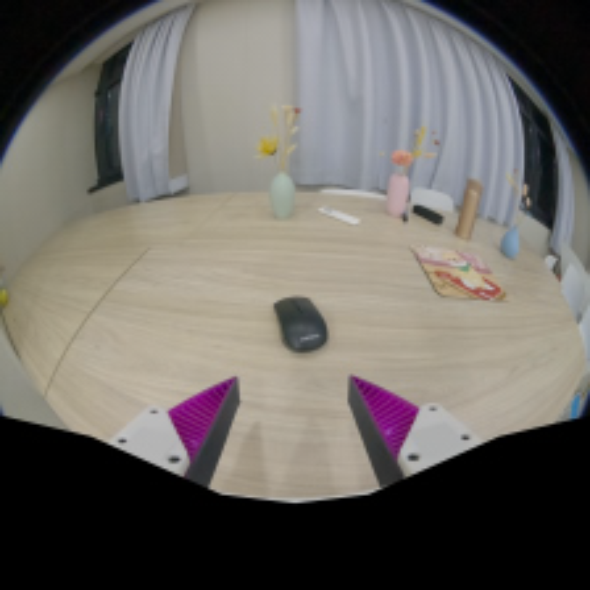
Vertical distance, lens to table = 248 millimetres.
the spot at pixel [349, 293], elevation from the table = 0 millimetres.
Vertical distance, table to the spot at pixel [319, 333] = 28 millimetres.
